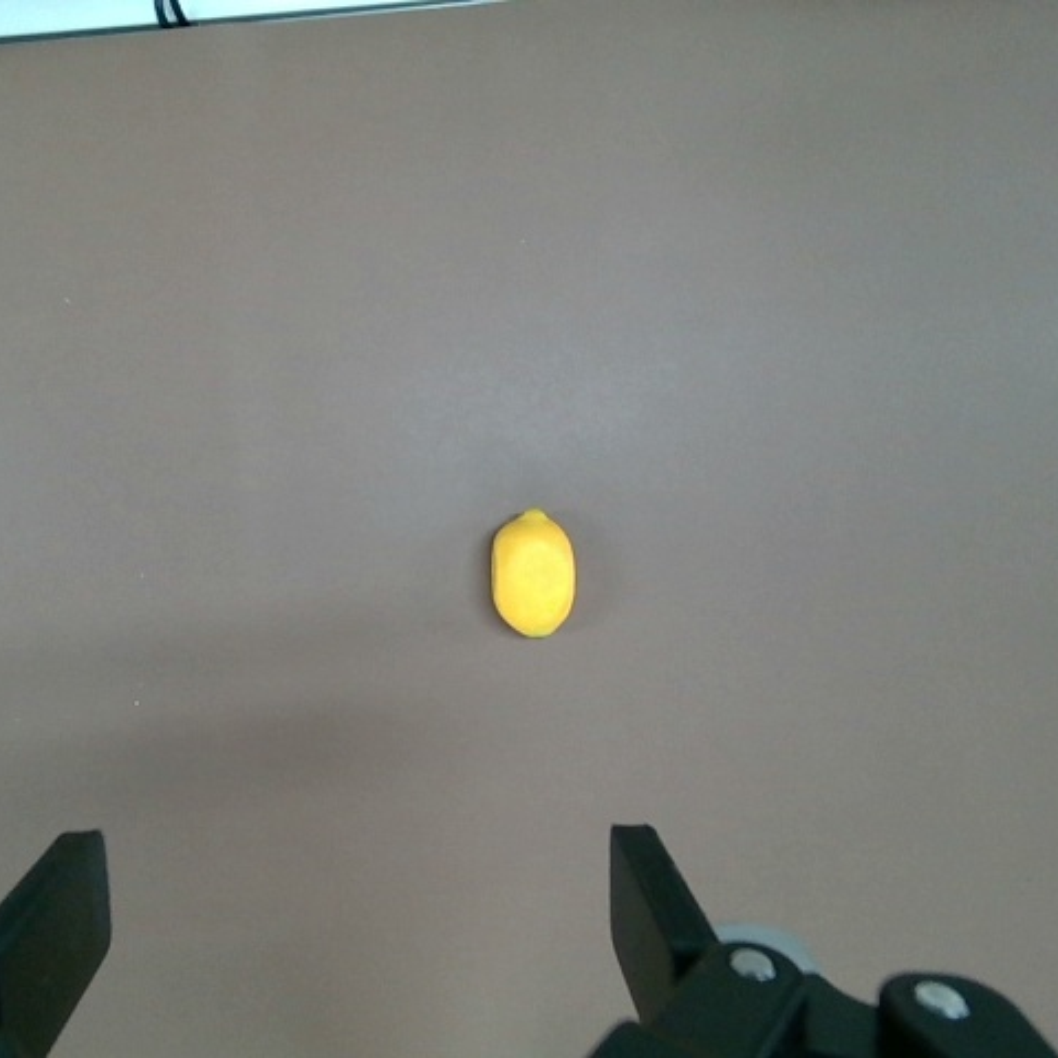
[request] What would a ruler say the lemon is, lengthwise?
[reply] 3.7 inches
[request] What's the minimum gripper opening that fits around the lemon?
[reply] 2.4 inches
[request] Please report the distance between the lens and the lemon.
[reply] 23.4 inches
